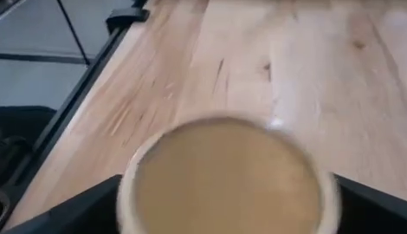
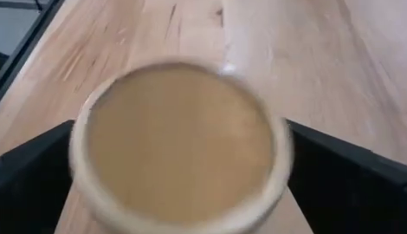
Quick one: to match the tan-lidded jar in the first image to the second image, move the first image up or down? up
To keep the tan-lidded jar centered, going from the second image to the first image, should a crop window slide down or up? down
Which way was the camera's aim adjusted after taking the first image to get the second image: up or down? down
